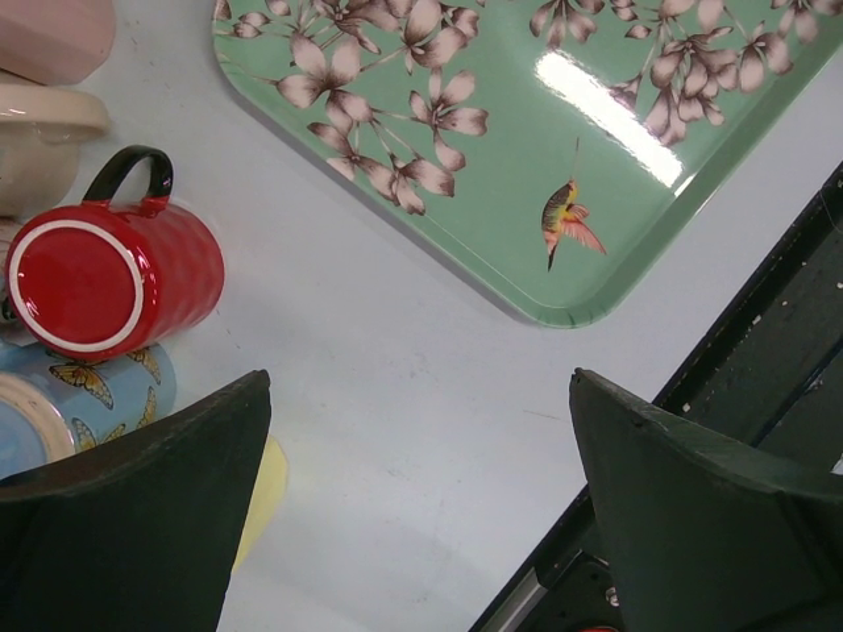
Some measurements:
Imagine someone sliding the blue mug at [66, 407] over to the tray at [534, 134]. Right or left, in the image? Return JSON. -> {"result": "right"}
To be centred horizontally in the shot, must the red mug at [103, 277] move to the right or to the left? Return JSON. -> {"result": "right"}
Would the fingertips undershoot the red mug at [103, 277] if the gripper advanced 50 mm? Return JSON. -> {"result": true}
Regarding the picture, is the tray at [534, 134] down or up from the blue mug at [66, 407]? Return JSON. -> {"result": "up"}
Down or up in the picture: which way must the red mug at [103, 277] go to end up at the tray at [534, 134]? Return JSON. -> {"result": "up"}
